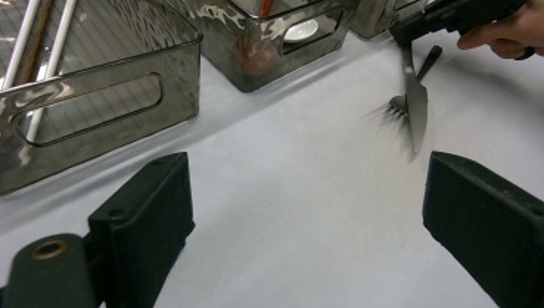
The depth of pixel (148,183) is 0.08 m.
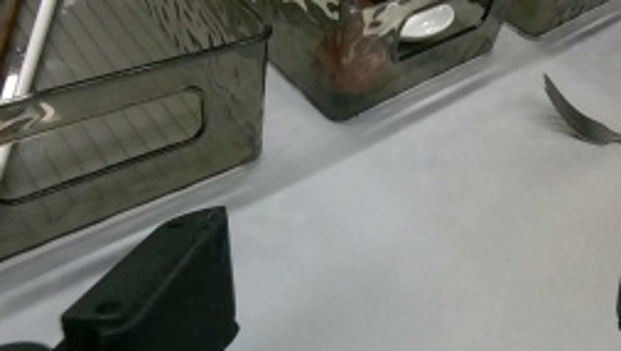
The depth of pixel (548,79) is 0.34 m.
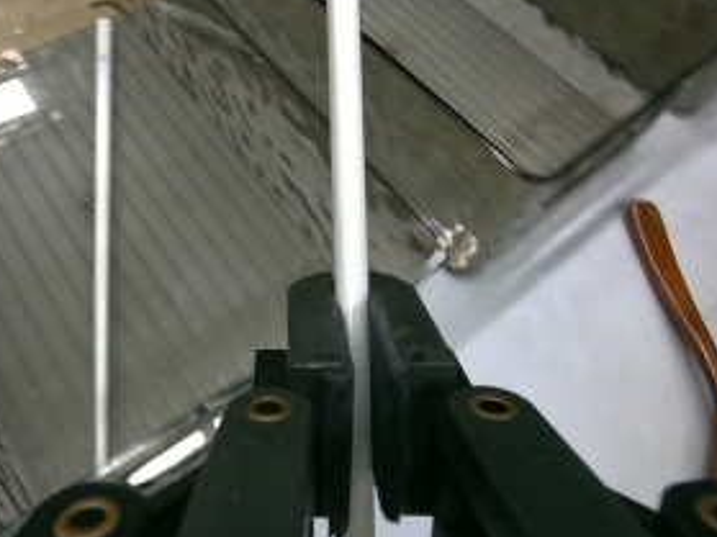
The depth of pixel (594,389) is 0.25 m.
